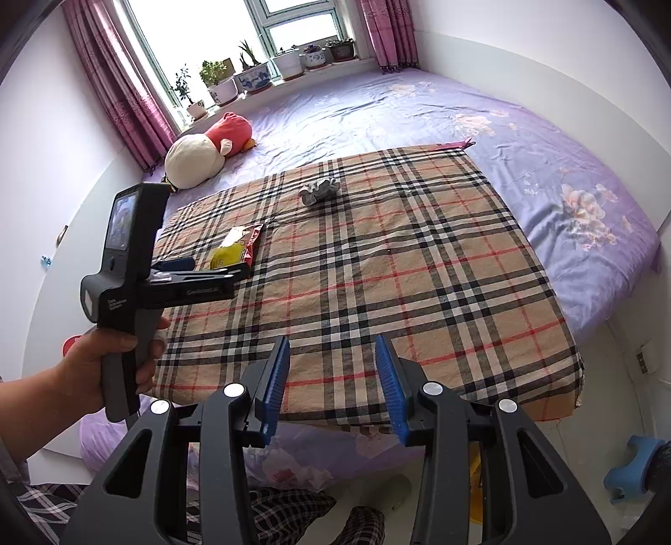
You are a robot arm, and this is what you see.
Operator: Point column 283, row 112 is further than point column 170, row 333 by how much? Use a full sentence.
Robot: Behind point column 170, row 333, at a greater camera distance, sits point column 283, row 112, by 105 cm.
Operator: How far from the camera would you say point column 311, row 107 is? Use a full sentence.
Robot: By my estimate, point column 311, row 107 is 127 cm from the camera.
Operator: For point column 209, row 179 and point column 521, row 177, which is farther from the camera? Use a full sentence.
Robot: Of point column 209, row 179 and point column 521, row 177, the more remote from the camera is point column 209, row 179.
